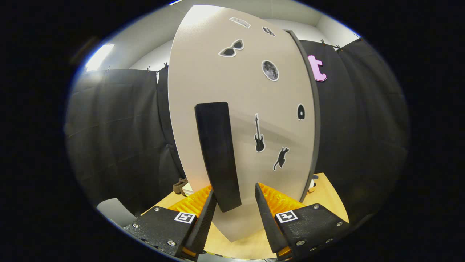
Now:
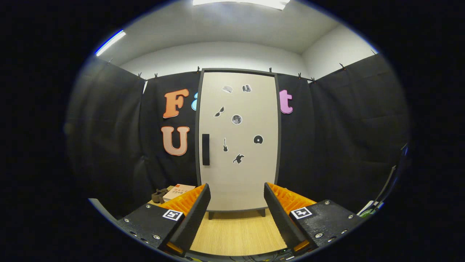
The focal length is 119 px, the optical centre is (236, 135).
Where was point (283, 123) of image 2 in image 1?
[320, 92]
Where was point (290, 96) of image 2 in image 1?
[319, 62]
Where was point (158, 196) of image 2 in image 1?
[179, 187]
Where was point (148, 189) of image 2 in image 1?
[175, 179]
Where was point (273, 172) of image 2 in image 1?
[309, 162]
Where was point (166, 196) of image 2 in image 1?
[185, 187]
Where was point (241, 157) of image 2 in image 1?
[261, 141]
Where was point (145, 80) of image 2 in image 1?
[156, 72]
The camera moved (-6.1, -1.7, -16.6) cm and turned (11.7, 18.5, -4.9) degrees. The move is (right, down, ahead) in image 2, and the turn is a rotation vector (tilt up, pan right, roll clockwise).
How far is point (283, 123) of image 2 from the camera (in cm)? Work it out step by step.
In image 1: (320, 92)
Lens distortion: too large to triangulate
Depth ≈ 107.6 cm
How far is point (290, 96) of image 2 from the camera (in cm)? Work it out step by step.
In image 1: (319, 62)
Lens distortion: too large to triangulate
Depth ≈ 108.3 cm
